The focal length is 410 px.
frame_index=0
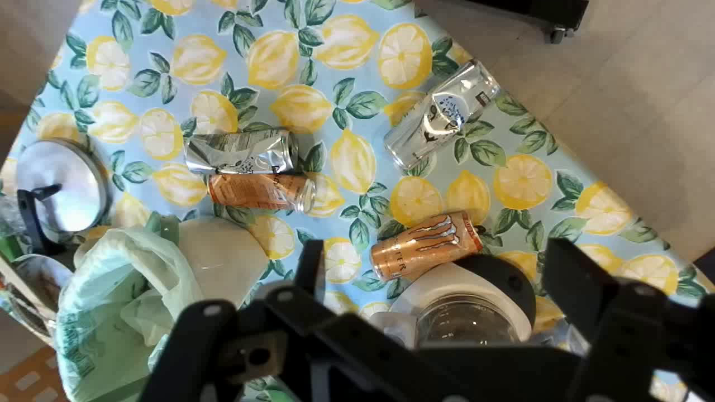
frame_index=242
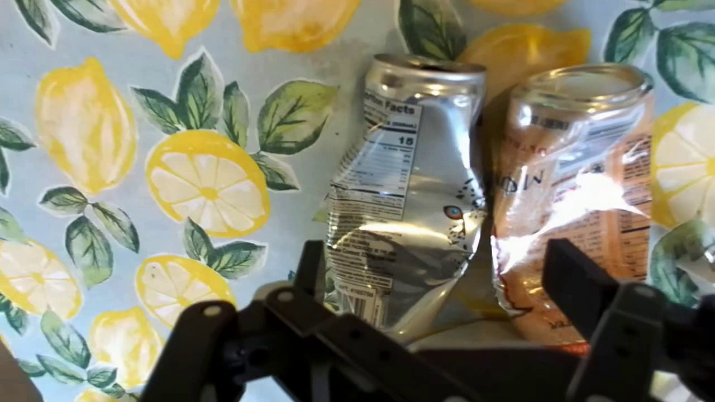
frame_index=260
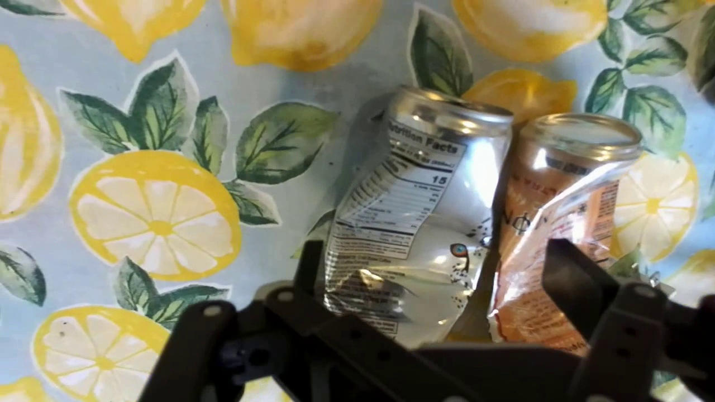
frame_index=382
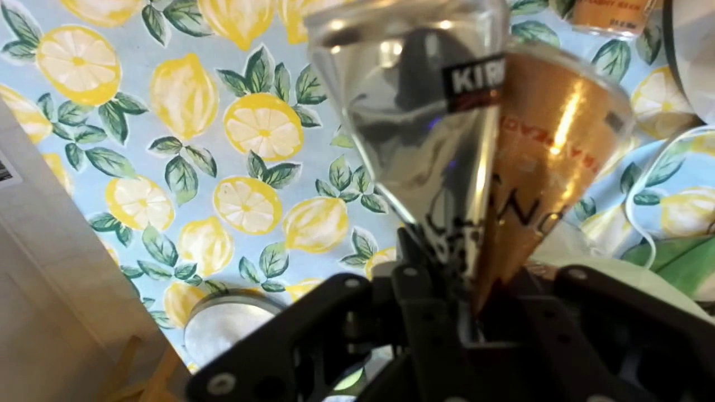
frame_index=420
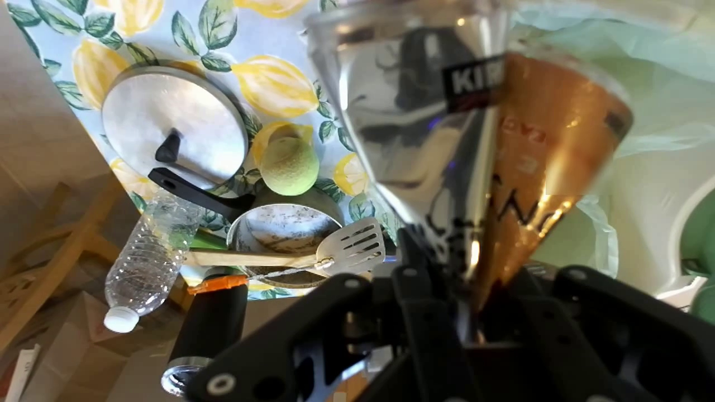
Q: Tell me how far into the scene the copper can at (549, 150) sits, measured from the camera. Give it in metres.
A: The distance from the camera to the copper can at (549, 150) is 0.116 m.
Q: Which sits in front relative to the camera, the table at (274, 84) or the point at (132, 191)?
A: Between the point at (132, 191) and the table at (274, 84), the nearer to the camera turns out to be the table at (274, 84).
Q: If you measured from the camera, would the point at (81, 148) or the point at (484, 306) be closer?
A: Comparing the point at (81, 148) with the point at (484, 306), the nearer to the camera is the point at (484, 306).
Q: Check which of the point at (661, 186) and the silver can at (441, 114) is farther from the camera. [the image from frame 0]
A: Given the point at (661, 186) and the silver can at (441, 114), the farther one from the lens is the point at (661, 186).
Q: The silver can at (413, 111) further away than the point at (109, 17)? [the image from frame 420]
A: no
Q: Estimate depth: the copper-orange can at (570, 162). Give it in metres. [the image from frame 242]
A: The distance between the camera and the copper-orange can at (570, 162) comes out to 0.190 m.
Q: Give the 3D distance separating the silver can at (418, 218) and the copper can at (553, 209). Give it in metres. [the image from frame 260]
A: Measured point to point, the silver can at (418, 218) and the copper can at (553, 209) are 0.067 m apart.
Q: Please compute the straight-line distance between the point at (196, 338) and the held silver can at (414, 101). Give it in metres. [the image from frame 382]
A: distance from the point at (196, 338) to the held silver can at (414, 101) is roughly 0.525 m
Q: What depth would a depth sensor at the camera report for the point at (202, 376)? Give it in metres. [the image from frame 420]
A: The camera sees the point at (202, 376) at a depth of 0.086 m.
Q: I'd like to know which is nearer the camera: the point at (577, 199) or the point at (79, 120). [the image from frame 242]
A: Depth-wise, of the point at (577, 199) and the point at (79, 120), the nearer is the point at (577, 199).
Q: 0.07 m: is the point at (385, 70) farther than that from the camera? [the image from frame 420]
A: yes
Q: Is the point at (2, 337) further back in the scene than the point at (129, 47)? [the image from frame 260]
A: yes
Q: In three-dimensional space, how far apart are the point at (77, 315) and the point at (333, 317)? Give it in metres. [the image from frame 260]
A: The point at (77, 315) and the point at (333, 317) sit about 0.201 m from each other.
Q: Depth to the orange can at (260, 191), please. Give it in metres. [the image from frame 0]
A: The depth of the orange can at (260, 191) is 0.604 m.
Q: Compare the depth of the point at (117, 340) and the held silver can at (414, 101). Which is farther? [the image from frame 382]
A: Of the point at (117, 340) and the held silver can at (414, 101), the one sitting further away is the point at (117, 340).
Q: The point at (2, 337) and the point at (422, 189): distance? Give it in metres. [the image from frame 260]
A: The point at (422, 189) lies at a distance from the point at (2, 337) of about 0.243 m.
